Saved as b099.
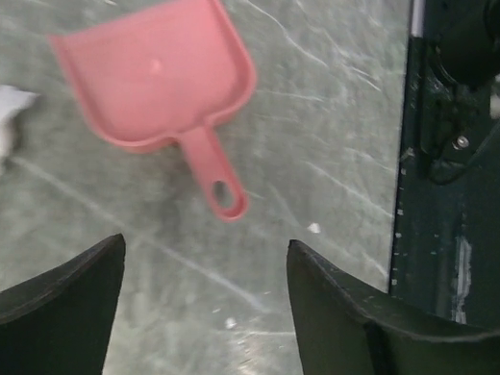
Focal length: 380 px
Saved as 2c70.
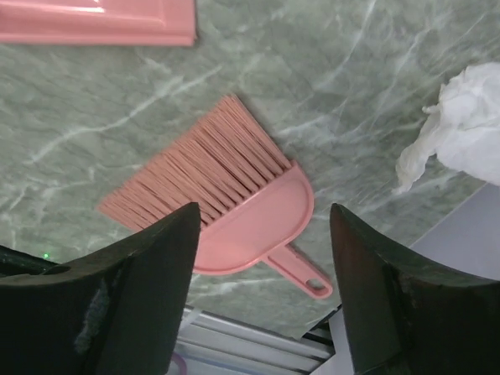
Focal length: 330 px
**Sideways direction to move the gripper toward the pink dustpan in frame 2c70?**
left

